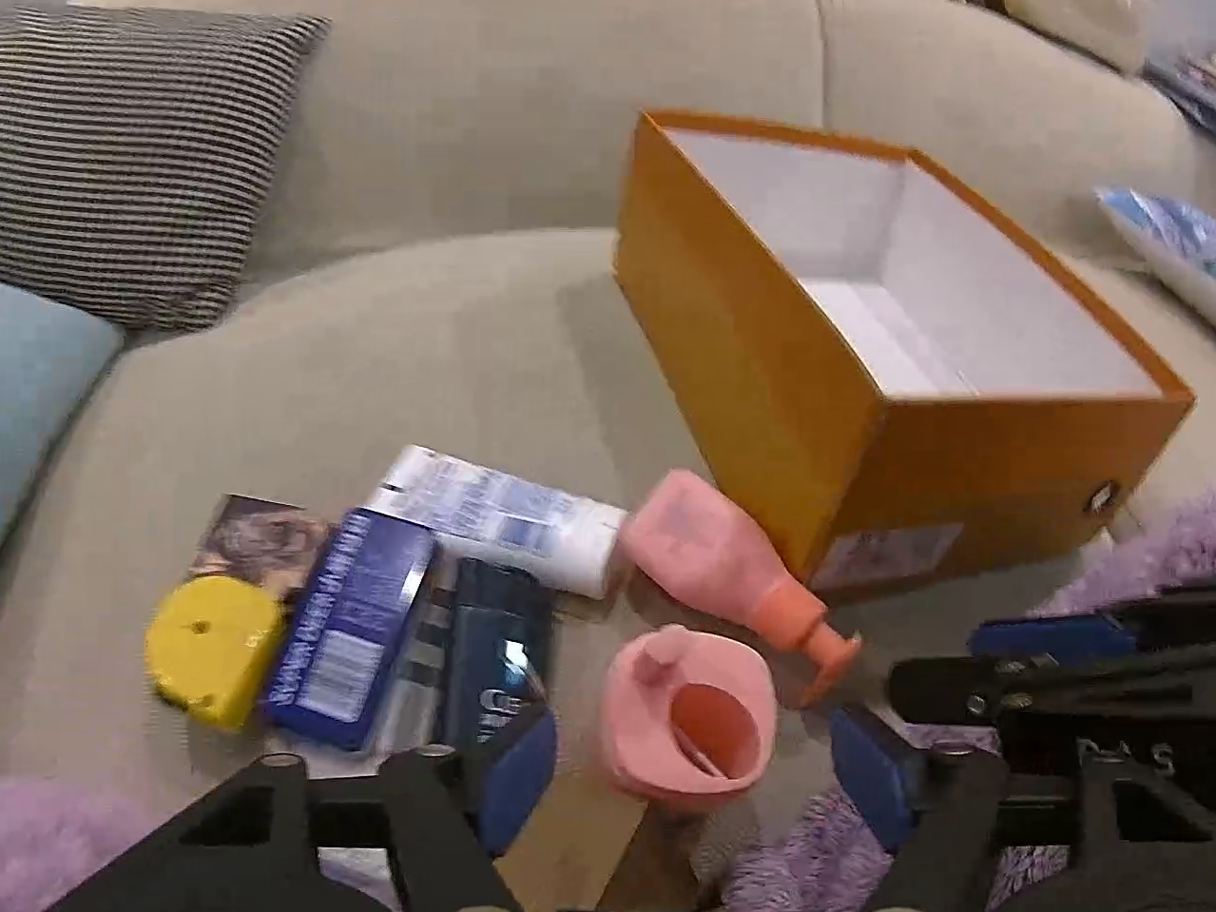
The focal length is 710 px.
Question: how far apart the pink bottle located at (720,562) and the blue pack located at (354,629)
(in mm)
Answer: Roughly 137 millimeters in a straight line.

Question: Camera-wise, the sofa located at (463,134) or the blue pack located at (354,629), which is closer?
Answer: The blue pack is closer to the camera.

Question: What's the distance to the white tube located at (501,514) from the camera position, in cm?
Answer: Roughly 28.3 centimeters from the viewpoint.

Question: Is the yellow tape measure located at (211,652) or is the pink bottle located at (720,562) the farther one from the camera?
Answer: The pink bottle is more distant.

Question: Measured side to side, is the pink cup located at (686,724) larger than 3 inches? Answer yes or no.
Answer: no

